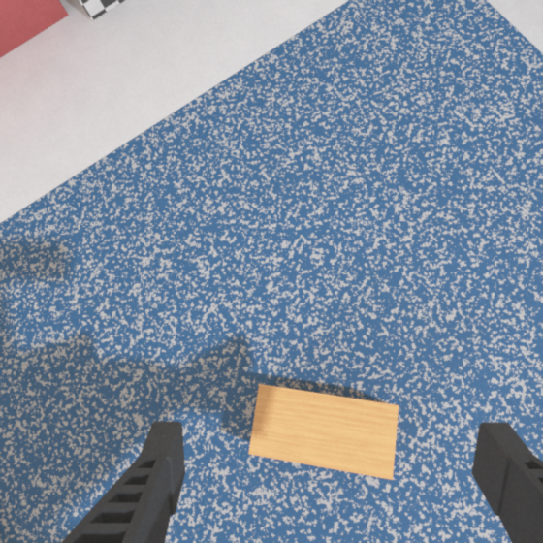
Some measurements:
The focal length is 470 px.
how far forward must the claw go to be level with the block @ <325, 431>
[a] 10.2 cm
[b] 95.3 cm
[c] 21.4 cm
[d] 45.2 cm
=> a
Report fingertip-to-point at <448, 122> range.
[a] 96.4 cm
[b] 14.3 cm
[c] 27.0 cm
[d] 51.1 cm
=> c
What's the lateral misalignment of the point at <507, 388> relative to the jaws?
[a] left 12.4 cm
[b] right 12.4 cm
=> b
